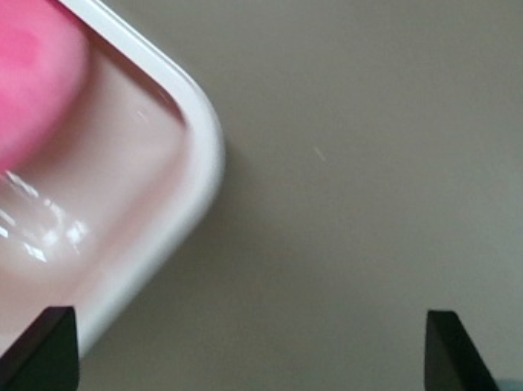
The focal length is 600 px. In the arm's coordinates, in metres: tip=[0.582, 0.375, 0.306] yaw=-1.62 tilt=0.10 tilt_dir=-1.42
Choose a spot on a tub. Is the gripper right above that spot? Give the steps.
Tub: pixel (171, 200)
Going straight down, the gripper lands at: (240, 147)
Error right in the image ~ -0.043 m
Error up in the image ~ -0.009 m
Image right, in the arm's axes = (cos(yaw), sin(yaw)) = (cos(-1.62), sin(-1.62)) = (-0.049, -0.999)
Image up, in the arm's axes = (-sin(yaw), cos(yaw)) = (0.999, -0.049)
Move = error right * image right + error up * image up = -0.043 * (-0.049, -0.999) + (-0.009) * (0.999, -0.049) = (-0.007, 0.043) m
Target = tip + move = (0.582, 0.375) + (-0.007, 0.043) = (0.575, 0.418) m
Distance to move = sqrt((-0.007)**2 + 0.043**2) = 0.044 m
Lined up (within 0.02 m)? 0.044 >= 0.02, so no
